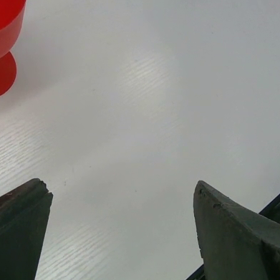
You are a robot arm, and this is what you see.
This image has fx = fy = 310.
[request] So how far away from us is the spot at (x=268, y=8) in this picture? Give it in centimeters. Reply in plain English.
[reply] The range from the camera to the spot at (x=268, y=8) is 53.3 cm.
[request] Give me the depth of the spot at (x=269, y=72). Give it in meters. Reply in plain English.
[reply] Seen from the camera, the spot at (x=269, y=72) lies at a depth of 0.512 m.
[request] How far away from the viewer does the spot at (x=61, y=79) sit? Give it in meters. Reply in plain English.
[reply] The estimated depth of the spot at (x=61, y=79) from the camera is 0.385 m.
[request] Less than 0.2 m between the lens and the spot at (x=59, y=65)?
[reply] No.
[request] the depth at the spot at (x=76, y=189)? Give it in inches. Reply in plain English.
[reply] From the lens, the spot at (x=76, y=189) is about 14.6 in away.
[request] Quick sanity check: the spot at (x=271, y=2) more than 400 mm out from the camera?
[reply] Yes.
